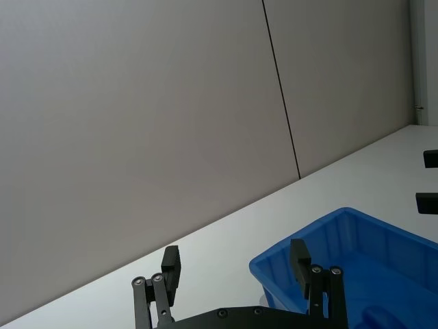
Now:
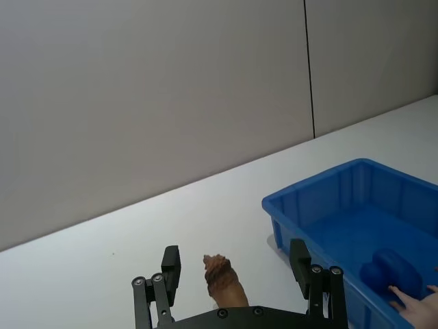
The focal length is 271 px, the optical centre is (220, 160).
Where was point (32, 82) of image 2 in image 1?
[13, 159]
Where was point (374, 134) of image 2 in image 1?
[356, 171]
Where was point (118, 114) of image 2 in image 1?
[101, 180]
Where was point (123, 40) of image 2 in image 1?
[103, 109]
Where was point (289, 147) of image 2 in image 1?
[276, 190]
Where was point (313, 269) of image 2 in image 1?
on the gripper
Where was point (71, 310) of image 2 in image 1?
out of view
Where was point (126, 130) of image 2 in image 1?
[111, 194]
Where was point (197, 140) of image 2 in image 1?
[183, 196]
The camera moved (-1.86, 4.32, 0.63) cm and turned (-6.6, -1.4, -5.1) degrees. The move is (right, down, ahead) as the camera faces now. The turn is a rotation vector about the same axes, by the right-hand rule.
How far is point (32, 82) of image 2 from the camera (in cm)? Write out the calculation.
In image 1: (13, 159)
Lens distortion: small
Corrected for the turn = (13, 159) rotated by (6.6, 1.4, 5.1) degrees = (23, 110)
Parallax in y = 110 - 82 = 28 px
Pixels from centre = 110 - 160 = -50 px
Depth = (focal length × move down - pixels from centre × move ahead) / parallax = (271 × 4.32 - (-50) × 0.63) / 28 = (1170.72 - (-31.5)) / 28 = 1202.22 / 28 = 42.9 cm
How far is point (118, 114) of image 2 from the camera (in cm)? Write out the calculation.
In image 1: (101, 180)
Lens distortion: small
Corrected for the turn = (101, 180) rotated by (6.6, 1.4, 5.1) degrees = (109, 138)
Parallax in y = 138 - 114 = 24 px
Pixels from centre = 138 - 160 = -22 px
Depth = (focal length × move down - pixels from centre × move ahead) / parallax = (271 × 4.32 - (-22) × 0.63) / 24 = (1170.72 - (-13.86)) / 24 = 1184.58 / 24 = 49.4 cm
